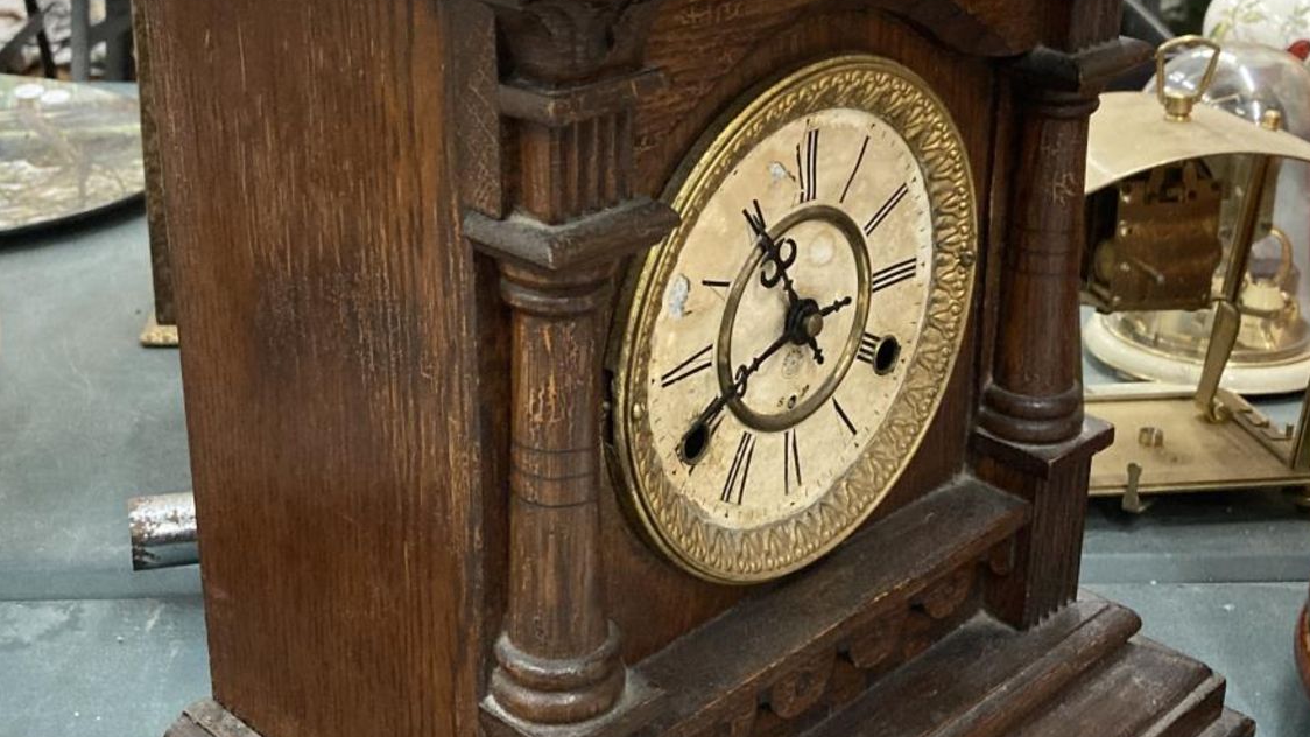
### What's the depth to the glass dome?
1.41 metres

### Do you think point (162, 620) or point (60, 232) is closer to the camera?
Point (162, 620)

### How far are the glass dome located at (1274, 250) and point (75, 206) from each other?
0.71 metres

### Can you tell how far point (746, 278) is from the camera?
1.02 metres

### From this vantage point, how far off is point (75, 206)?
1.52 metres

